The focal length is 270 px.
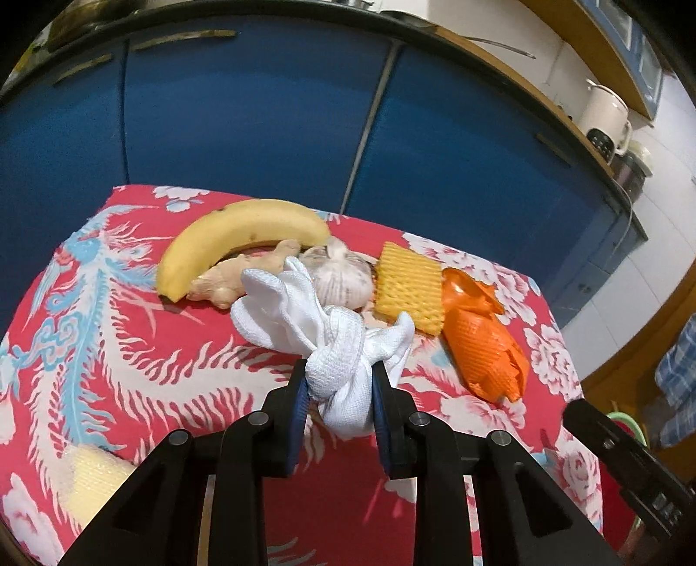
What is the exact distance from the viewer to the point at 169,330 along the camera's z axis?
5.64 inches

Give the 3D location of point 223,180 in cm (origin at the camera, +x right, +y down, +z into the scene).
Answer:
(-18.2, -18.0, 35.6)

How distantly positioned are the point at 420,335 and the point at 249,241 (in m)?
0.15

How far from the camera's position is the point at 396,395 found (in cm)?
9.1

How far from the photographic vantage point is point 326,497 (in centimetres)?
10.6

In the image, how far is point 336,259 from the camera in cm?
16.9

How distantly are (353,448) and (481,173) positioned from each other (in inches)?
18.51

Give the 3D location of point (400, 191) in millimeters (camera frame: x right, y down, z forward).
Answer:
(97, -178, 417)

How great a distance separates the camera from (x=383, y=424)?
0.266 feet

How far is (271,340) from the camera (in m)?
0.11

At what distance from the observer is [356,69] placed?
25.9cm

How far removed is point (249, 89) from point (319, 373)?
0.36m

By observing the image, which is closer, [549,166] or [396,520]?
[396,520]

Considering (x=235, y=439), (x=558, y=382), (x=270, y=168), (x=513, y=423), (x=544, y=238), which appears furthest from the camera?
(x=544, y=238)

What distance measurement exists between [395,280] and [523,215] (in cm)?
48.2

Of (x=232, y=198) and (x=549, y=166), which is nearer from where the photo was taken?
(x=232, y=198)

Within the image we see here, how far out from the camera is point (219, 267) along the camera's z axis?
155mm
